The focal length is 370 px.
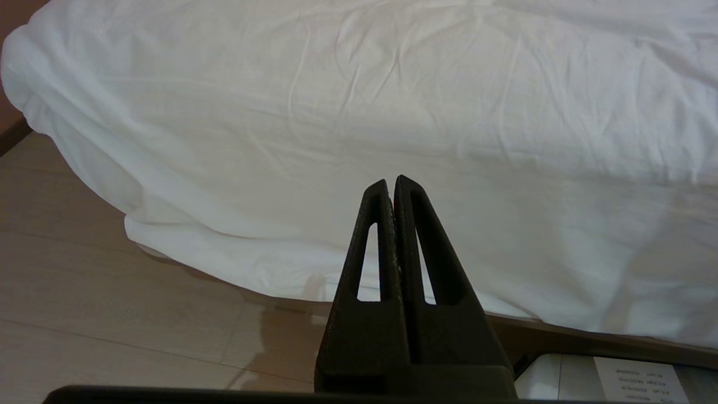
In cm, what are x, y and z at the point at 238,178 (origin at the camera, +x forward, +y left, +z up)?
(40.5, 13.4, 3.2)

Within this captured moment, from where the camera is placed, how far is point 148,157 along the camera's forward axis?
40.6cm

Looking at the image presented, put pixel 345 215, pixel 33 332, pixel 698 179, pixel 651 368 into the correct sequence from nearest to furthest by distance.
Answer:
pixel 698 179 → pixel 345 215 → pixel 651 368 → pixel 33 332

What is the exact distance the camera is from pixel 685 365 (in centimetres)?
47.3

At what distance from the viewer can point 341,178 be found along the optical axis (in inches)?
14.57

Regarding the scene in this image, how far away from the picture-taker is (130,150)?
40.3cm

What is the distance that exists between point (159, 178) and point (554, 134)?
0.412 meters

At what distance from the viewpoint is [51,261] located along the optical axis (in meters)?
0.843

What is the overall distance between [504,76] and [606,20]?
0.164 metres

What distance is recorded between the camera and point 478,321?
78mm

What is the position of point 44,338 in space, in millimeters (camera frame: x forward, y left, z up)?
(738, 639, -265)

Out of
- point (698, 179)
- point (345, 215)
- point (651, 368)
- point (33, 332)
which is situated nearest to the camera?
point (698, 179)

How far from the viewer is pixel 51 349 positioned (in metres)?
0.724

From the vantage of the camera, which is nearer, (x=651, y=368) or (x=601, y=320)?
(x=601, y=320)

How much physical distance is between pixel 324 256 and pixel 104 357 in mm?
566

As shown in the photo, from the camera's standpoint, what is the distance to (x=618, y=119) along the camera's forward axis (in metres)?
0.304

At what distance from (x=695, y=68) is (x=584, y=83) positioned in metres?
0.103

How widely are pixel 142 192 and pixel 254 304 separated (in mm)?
408

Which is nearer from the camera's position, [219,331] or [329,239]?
[329,239]

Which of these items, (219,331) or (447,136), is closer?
(447,136)

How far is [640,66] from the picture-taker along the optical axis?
326mm

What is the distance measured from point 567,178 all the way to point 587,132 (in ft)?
0.133

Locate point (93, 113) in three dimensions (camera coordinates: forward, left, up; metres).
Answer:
(0.386, 0.283, 0.100)
